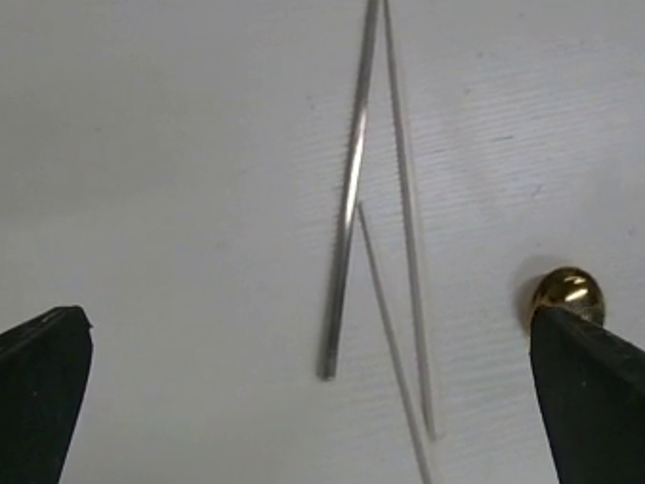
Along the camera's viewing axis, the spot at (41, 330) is 130 millimetres out.
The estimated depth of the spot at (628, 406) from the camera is 100 millimetres.
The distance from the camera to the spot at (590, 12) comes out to 384 millimetres.
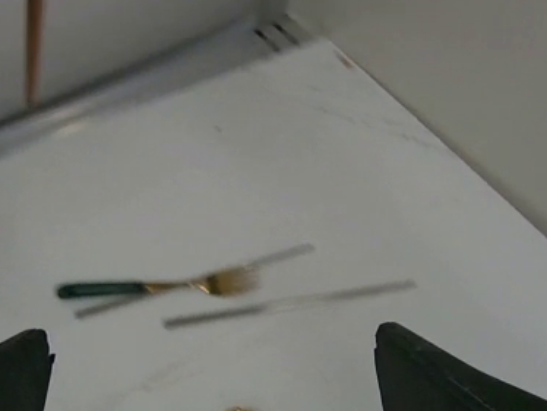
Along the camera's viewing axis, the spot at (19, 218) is 583 millimetres out.
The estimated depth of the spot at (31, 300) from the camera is 519 millimetres.
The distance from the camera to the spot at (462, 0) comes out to 576 millimetres.
